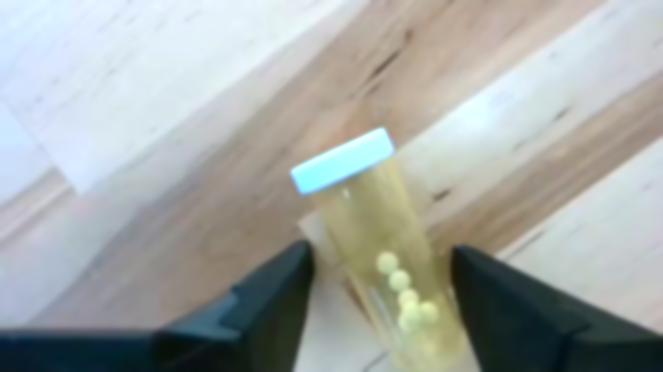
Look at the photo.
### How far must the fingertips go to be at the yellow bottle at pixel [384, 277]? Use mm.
17 mm

